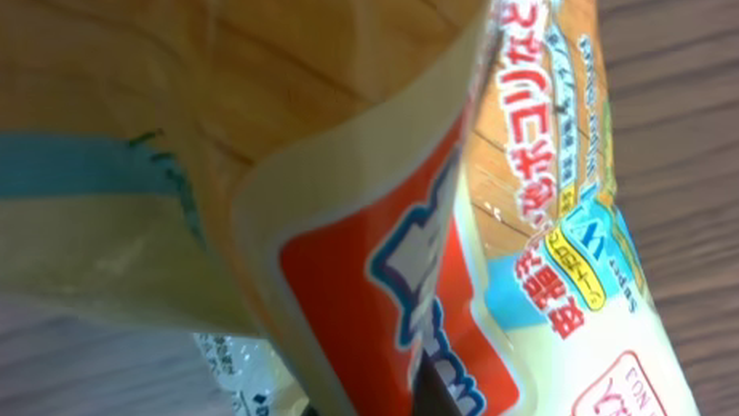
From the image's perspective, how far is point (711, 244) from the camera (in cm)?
15.0

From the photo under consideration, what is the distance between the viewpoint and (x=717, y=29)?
0.402ft

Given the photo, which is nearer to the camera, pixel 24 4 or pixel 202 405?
pixel 24 4

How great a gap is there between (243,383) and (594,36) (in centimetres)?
11.4

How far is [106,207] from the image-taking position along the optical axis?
0.100m

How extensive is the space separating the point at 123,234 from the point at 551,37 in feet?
0.310

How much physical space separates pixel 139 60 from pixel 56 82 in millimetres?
15

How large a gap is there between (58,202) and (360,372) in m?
0.068

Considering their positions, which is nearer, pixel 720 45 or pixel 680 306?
pixel 720 45

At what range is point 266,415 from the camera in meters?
0.133

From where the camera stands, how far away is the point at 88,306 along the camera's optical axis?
11.2cm

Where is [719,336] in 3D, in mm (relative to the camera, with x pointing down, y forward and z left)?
(42, 166, -113)

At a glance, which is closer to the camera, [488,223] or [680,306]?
[488,223]

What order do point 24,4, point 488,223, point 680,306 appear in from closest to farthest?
point 24,4 → point 488,223 → point 680,306

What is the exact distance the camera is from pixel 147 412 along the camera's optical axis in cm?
12.8

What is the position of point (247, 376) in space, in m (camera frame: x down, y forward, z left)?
(0.040, 0.127, 0.029)

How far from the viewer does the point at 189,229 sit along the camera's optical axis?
0.338 feet

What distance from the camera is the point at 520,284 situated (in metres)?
0.117

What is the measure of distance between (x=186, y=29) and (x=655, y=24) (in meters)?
0.104

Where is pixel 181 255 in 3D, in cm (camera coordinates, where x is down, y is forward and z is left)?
(1.0, 10.7, 3.8)

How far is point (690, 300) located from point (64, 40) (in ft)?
0.572

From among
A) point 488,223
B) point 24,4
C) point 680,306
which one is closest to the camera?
point 24,4

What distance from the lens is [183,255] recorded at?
10.7 cm
